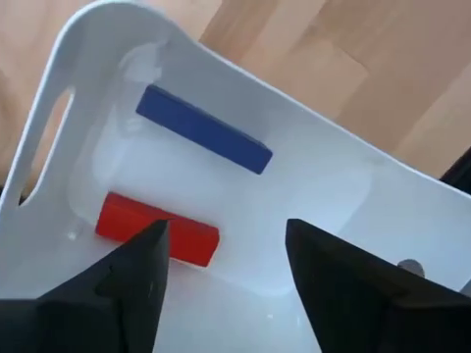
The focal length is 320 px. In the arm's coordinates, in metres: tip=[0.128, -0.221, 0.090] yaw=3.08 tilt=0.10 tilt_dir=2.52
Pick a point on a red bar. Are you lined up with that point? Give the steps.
Red bar: at (125, 217)
Where the gripper would land: (199, 150)
Offset right in the image ≈ -0.047 m
Offset up in the image ≈ -0.037 m
Image right, in the arm's axes = (cos(yaw), sin(yaw)) = (cos(3.08), sin(3.08)) = (-0.998, 0.062)
Image up, in the arm's axes = (-sin(yaw), cos(yaw)) = (-0.062, -0.998)
Move = offset right · image right + offset up · image up = -0.047 · (-0.998, 0.062) + (-0.037) · (-0.062, -0.998) = (0.049, 0.034) m
Target = tip + move = (0.128, -0.221) + (0.049, 0.034) = (0.177, -0.187) m
Length of the move = √(0.049² + 0.034²) = 0.060 m
Lined up (within 0.02 m)? 0.060 ≥ 0.02, so no
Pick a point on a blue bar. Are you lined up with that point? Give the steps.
Blue bar: at (203, 127)
Where the gripper would land: (199, 150)
Offset right in the image ≈ 0.002 m
Offset up in the image ≈ 0.016 m
Image right, in the arm's axes = (cos(yaw), sin(yaw)) = (cos(3.08), sin(3.08)) = (-0.998, 0.062)
Image up, in the arm's axes = (-sin(yaw), cos(yaw)) = (-0.062, -0.998)
Move = offset right · image right + offset up · image up = 0.002 · (-0.998, 0.062) + 0.016 · (-0.062, -0.998) = (-0.003, -0.016) m
Target = tip + move = (0.128, -0.221) + (-0.003, -0.016) = (0.125, -0.237) m
Length of the move = √((-0.003)² + (-0.016)²) = 0.016 m
Lined up (within 0.02 m)? 0.016 < 0.02, so yes
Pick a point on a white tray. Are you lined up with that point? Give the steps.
White tray: at (340, 206)
Where the gripper would land: (199, 150)
Offset right in the image ≈ 0.096 m
Offset up in the image ≈ -0.041 m
Image right, in the arm's axes = (cos(yaw), sin(yaw)) = (cos(3.08), sin(3.08)) = (-0.998, 0.062)
Image up, in the arm's axes = (-sin(yaw), cos(yaw)) = (-0.062, -0.998)
Move = offset right · image right + offset up · image up = 0.096 · (-0.998, 0.062) + (-0.041) · (-0.062, -0.998) = (-0.093, 0.047) m
Target = tip + move = (0.128, -0.221) + (-0.093, 0.047) = (0.035, -0.174) m
Length of the move = √((-0.093)² + 0.047²) = 0.104 m
Lined up (within 0.02 m)? 0.104 ≥ 0.02, so no
